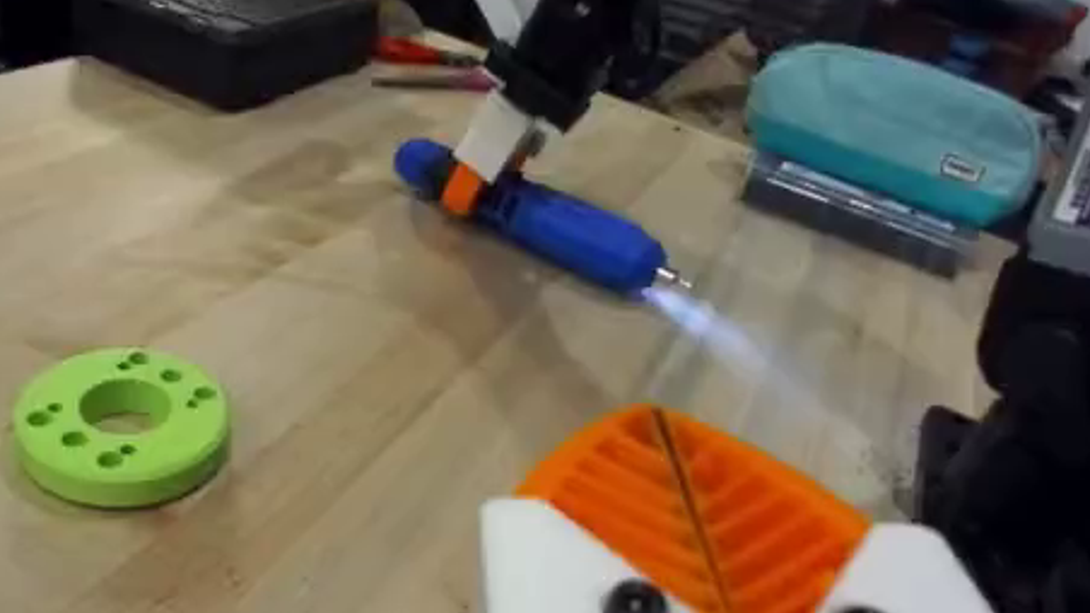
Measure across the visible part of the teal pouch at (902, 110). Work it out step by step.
Physical span ~ 11.8 cm
Edges: (874, 189), (920, 64)
Span in the image = sqrt((920 - 874)**2 + (189 - 64)**2) = 133 px
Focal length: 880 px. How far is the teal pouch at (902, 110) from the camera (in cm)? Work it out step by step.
Depth = focal length * physical span / span in the image = 880 * 11.8 / 133 = 78.1 cm
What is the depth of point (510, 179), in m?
0.608
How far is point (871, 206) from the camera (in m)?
0.747
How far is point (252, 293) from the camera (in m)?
0.509
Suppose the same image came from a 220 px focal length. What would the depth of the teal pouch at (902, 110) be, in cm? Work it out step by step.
Depth = focal length * physical span / span in the image = 220 * 11.8 / 133 = 19.5 cm
